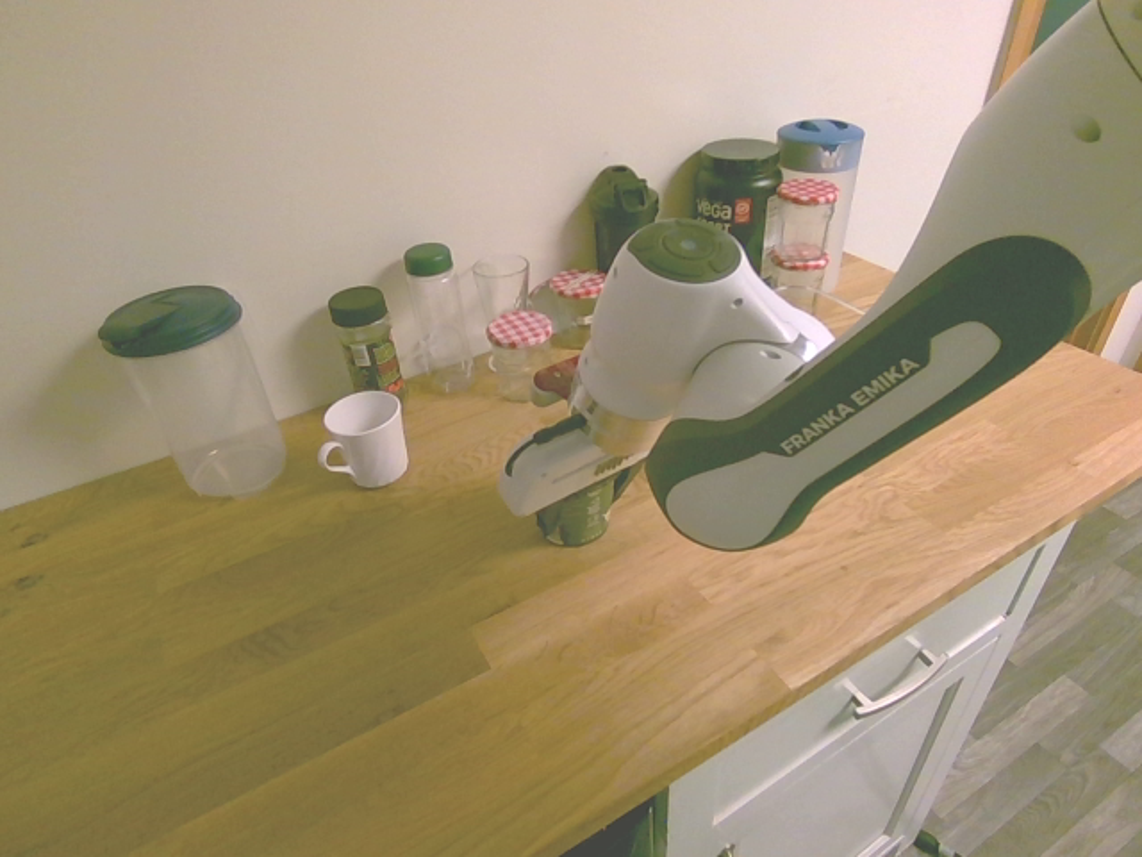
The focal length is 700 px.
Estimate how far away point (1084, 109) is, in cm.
27.2
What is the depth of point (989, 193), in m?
0.294
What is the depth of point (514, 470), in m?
0.544
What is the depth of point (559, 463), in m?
0.544
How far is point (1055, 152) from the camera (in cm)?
27.9
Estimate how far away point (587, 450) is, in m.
0.558
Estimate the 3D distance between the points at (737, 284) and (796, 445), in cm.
12.0
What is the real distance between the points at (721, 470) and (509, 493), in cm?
23.0
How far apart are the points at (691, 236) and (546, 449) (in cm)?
19.4
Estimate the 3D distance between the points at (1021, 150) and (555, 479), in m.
0.379
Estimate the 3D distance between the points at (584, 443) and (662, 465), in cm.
14.2
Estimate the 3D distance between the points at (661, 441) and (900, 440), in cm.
13.4
